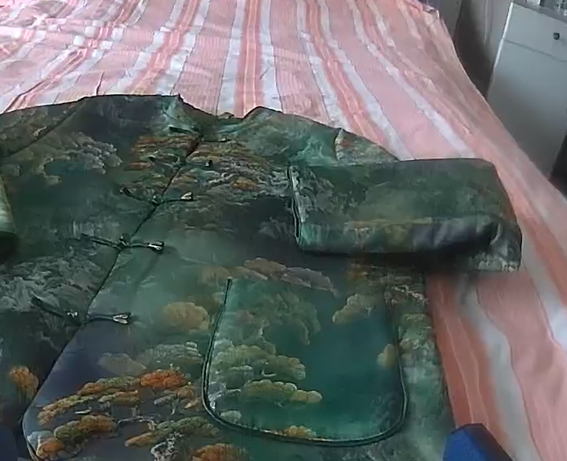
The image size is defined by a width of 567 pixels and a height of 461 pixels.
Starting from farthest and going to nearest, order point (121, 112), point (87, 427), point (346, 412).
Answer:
1. point (121, 112)
2. point (346, 412)
3. point (87, 427)

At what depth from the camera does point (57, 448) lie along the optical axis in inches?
9.86

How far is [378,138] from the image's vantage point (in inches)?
30.88

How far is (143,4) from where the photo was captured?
54.66 inches

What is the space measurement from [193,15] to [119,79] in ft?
2.02

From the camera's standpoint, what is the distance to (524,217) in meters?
0.62

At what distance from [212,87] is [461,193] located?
557mm

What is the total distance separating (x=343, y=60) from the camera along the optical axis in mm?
1187

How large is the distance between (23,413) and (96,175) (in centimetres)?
30.9

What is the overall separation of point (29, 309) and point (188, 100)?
55.5cm

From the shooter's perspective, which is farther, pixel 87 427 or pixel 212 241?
pixel 212 241

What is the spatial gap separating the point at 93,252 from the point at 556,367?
0.43 m

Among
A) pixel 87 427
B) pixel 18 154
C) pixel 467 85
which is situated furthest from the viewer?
pixel 467 85

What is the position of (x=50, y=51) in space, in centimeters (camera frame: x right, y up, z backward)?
(-51.3, 41.9, -100.3)

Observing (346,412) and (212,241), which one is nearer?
(346,412)

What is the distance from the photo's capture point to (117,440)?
0.877 ft

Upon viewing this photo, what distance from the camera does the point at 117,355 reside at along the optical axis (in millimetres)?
324

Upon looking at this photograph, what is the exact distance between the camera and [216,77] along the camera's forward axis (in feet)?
3.09

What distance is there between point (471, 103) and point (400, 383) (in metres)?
0.97

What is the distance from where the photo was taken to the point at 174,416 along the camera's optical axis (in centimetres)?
29.1

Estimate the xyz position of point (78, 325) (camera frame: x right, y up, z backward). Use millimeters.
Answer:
(-150, -69, -345)

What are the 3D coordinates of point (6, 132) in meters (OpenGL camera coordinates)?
(-0.344, 0.132, -0.558)

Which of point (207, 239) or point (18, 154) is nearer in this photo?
point (207, 239)
